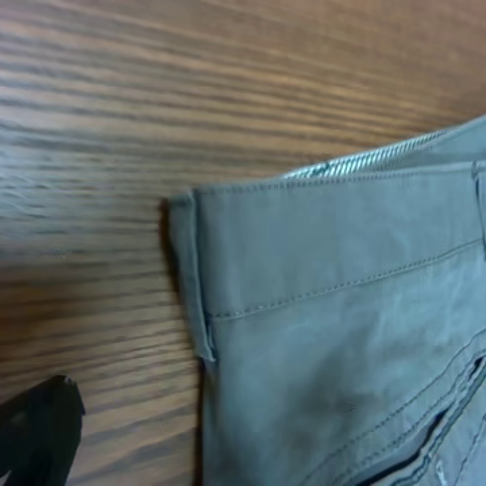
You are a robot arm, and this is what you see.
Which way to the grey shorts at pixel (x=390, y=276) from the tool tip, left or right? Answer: The answer is right.
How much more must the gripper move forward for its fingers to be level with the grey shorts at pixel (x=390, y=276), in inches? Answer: The grey shorts at pixel (x=390, y=276) is 2.8 inches ahead.
